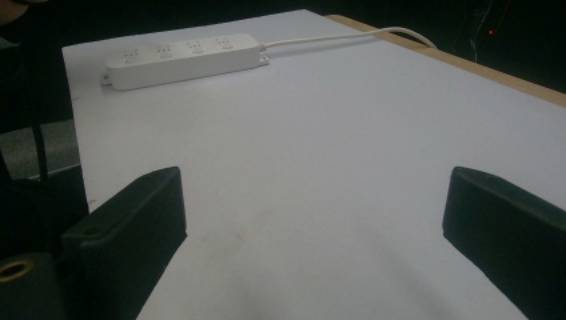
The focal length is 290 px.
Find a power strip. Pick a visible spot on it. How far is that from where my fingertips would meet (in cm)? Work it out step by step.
Where the fingertips would meet: at (305, 176), depth ≈ 11.2 cm
Power strip: at (142, 67), depth ≈ 36.0 cm
Ahead = object depth - fingertip depth = 36.0 - 11.2 = 24.8 cm
Right of the fingertips ≈ -18.4 cm
Down from the fingertips ≈ -12.2 cm
Straight-line distance = √(ahead² + right² + down²) = √(24.8² + (-18.4)² + (-12.2)²) = 33.2 cm
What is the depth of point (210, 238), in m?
0.202
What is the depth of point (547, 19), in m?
1.458
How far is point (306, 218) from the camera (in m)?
0.218
